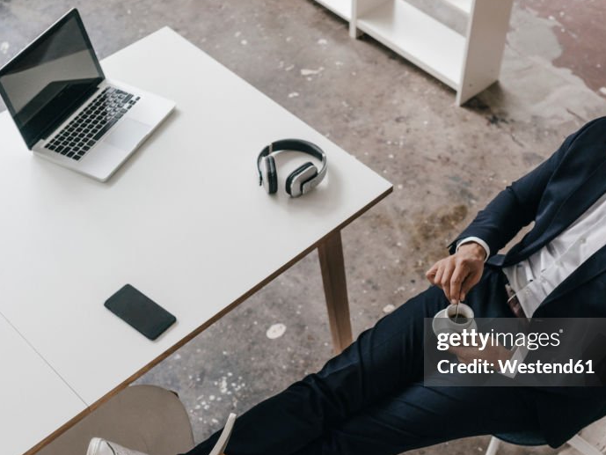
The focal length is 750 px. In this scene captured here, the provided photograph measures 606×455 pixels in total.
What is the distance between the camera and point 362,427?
1.83m

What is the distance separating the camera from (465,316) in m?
1.70

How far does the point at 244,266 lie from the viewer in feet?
5.76

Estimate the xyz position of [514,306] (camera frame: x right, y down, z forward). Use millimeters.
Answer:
(554, 207, 1935)

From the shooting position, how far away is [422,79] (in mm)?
3320

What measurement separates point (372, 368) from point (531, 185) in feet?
2.09

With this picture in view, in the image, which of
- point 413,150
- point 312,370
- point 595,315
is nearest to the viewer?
point 595,315

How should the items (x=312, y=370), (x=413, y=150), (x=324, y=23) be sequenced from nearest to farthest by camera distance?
1. (x=312, y=370)
2. (x=413, y=150)
3. (x=324, y=23)

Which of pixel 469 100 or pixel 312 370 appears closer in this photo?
pixel 312 370

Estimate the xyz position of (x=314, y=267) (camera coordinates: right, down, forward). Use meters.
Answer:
(0.04, 0.15, 2.72)

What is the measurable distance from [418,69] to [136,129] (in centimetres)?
171

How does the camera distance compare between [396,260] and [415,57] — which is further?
[415,57]

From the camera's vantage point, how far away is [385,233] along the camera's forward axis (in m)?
2.78

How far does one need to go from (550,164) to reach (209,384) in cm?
127

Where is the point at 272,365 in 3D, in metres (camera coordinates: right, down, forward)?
(-0.10, 0.46, 2.47)

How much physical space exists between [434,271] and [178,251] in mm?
639

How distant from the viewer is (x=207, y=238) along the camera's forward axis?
1.81 m

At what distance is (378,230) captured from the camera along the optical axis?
2798 millimetres

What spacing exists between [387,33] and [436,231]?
106cm

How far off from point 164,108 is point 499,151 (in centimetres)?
151

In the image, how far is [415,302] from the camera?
6.48 ft

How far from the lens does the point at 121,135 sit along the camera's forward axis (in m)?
2.00
